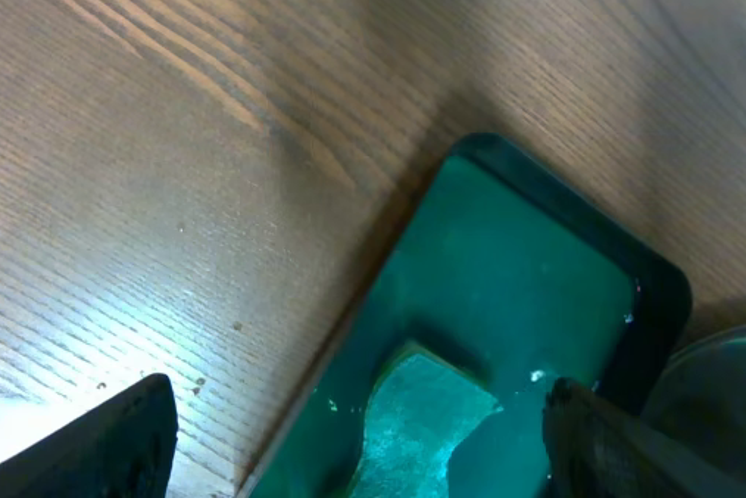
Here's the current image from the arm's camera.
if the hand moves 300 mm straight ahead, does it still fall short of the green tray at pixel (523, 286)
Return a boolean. false
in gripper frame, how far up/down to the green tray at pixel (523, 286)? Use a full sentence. For the arm to point straight at the green tray at pixel (523, 286), its up/down shift in the gripper's own frame is 95 mm down.
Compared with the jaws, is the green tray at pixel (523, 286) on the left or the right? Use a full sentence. Relative to my fingers, the green tray at pixel (523, 286) is on my right.
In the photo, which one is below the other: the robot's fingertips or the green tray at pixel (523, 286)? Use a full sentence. In the photo, the robot's fingertips are below the green tray at pixel (523, 286).
